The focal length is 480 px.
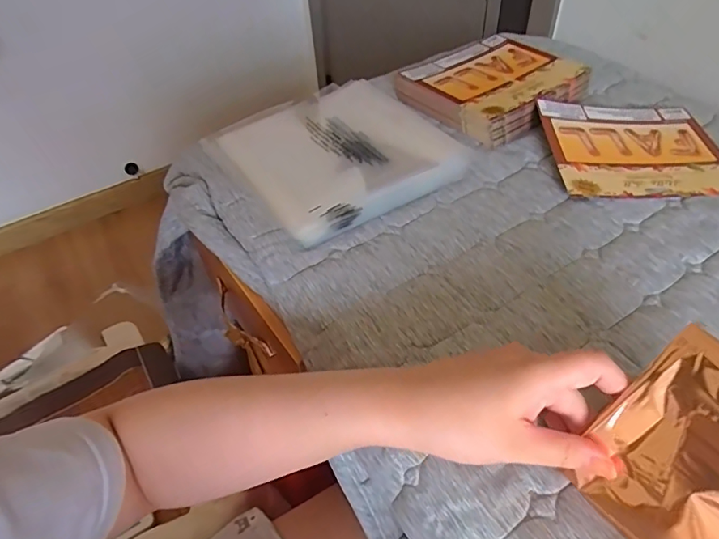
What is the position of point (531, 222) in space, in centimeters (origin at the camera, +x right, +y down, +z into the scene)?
(17.1, -4.6, 47.6)

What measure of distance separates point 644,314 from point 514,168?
0.220m

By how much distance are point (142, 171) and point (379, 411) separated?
62.42 inches

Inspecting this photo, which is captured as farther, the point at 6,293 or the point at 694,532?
the point at 6,293

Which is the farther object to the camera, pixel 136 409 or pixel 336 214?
pixel 336 214

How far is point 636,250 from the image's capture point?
43.9 centimetres

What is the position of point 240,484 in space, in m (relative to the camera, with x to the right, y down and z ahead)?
(-0.088, 0.160, 0.364)

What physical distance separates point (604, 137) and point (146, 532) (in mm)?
712

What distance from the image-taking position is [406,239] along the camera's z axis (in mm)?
466

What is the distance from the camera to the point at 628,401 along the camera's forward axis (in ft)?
0.916

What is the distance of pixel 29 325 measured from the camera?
137.3 cm

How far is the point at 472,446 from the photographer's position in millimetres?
281

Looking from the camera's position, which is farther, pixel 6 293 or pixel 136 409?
pixel 6 293

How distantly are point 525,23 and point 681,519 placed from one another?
0.999m

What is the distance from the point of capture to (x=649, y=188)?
49.4cm

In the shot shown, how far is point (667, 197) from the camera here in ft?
1.594

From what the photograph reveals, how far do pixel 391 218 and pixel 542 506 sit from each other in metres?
0.291

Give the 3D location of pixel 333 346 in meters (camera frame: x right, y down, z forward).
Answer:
(-0.020, 0.063, 0.394)

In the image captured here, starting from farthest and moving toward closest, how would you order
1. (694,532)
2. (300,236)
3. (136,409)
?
(300,236)
(136,409)
(694,532)

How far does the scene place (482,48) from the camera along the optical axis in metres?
0.681

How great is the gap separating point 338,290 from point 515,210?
0.676ft

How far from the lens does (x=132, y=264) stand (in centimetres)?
142.5

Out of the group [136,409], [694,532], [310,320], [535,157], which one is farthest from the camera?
[535,157]
